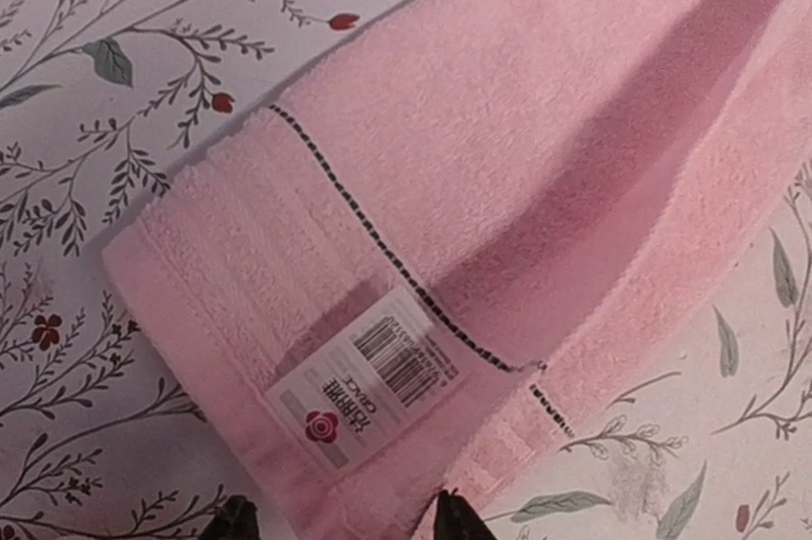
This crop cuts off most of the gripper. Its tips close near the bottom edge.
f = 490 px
**What lateral and vertical jog brings the TCP onto the line toward the pink towel at column 528, row 171?**
6.2 cm right, 4.9 cm up.

**How far ahead along the tool axis is the pink towel at column 528, row 171 from the TCP?**
9.6 cm.

**In which direction and by how much should the end effector translate sideways to align with the white label at column 367, row 384?**
0.6 cm right.

**tcp to the white label at column 367, row 384 along the approach axis, how far**
5.6 cm.

